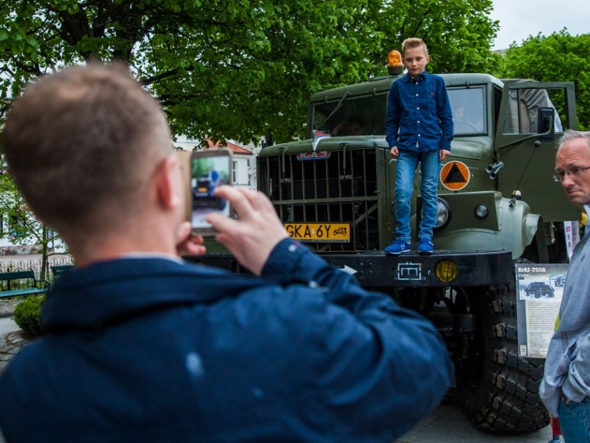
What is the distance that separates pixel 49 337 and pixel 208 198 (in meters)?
0.33

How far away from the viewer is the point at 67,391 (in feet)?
3.28

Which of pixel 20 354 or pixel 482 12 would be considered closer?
pixel 20 354

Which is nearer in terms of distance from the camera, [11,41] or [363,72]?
[11,41]

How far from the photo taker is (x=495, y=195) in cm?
514

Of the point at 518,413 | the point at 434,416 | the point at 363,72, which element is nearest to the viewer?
the point at 518,413

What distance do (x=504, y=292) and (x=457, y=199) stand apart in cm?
79

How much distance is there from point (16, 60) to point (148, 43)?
3.20 m

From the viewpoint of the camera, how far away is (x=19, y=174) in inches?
42.5

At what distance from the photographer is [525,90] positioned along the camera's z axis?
650 centimetres

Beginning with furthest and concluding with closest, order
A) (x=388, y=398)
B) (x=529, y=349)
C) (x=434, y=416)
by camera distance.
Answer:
(x=434, y=416) > (x=529, y=349) > (x=388, y=398)

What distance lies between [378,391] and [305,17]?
8.84 meters

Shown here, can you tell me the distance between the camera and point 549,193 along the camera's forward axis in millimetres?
6383

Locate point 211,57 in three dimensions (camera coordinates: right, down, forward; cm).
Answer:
(-113, -223, 904)

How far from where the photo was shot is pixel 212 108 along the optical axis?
9.17 m

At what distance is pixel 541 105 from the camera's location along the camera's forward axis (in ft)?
22.4

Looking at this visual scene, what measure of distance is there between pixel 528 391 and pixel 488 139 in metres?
2.53

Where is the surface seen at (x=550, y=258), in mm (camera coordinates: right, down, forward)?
(2961, 431, 7726)

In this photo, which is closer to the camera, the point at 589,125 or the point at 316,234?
the point at 316,234

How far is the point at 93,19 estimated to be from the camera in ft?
29.6

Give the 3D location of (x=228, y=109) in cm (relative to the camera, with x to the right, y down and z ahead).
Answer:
(-98, -166, 986)

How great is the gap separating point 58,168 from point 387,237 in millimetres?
4538

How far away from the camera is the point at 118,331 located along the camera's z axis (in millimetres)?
988
